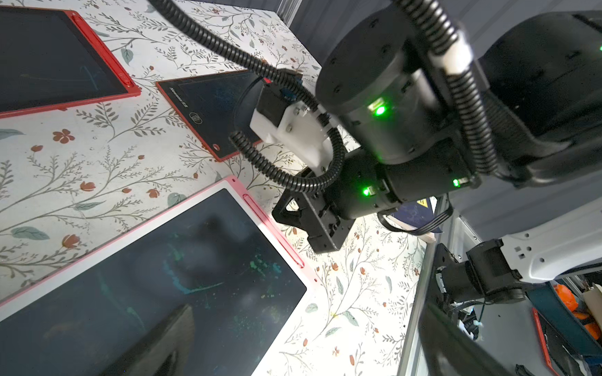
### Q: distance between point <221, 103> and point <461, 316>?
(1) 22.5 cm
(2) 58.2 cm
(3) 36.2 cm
(2)

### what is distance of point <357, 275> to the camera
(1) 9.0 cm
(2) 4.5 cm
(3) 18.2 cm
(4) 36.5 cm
(4)

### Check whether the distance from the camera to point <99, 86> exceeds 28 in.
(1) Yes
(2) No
(2)

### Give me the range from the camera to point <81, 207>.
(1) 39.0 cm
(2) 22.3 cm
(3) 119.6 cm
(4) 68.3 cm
(2)

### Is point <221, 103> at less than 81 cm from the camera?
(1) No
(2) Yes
(2)

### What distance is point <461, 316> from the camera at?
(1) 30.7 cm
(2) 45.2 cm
(2)

